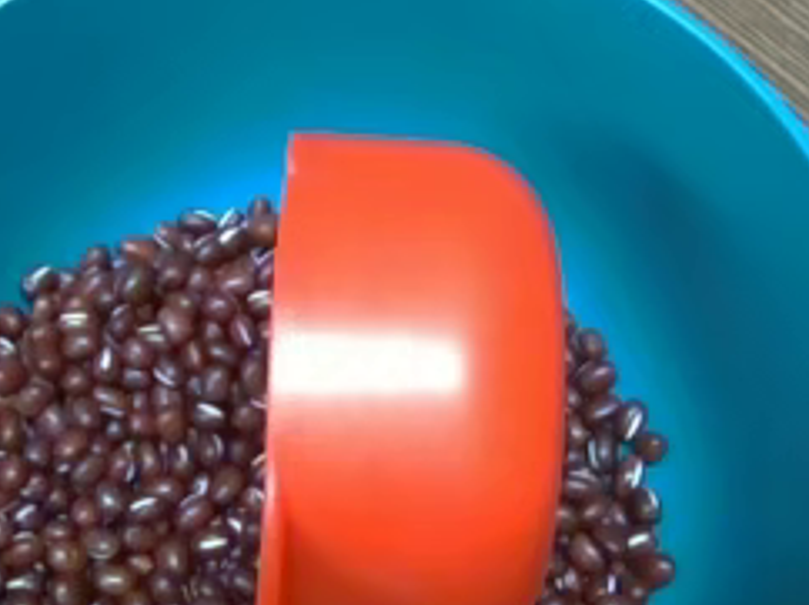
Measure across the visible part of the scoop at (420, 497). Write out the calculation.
True size ≈ 2.9 cm
Opposite edges: (266, 487), (553, 507)
Size in the image = √((553 − 266)² + (507 − 487)²) = 288 px
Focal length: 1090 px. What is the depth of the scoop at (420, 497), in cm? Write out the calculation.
Depth = focal length × true size ÷ size in the image = 1090 × 2.9 ÷ 288 = 11.0 cm
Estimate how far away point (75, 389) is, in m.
0.201
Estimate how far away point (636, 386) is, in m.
0.203
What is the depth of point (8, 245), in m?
0.206
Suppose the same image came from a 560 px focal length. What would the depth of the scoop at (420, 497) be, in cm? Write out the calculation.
Depth = focal length × true size ÷ size in the image = 560 × 2.9 ÷ 288 = 5.6 cm
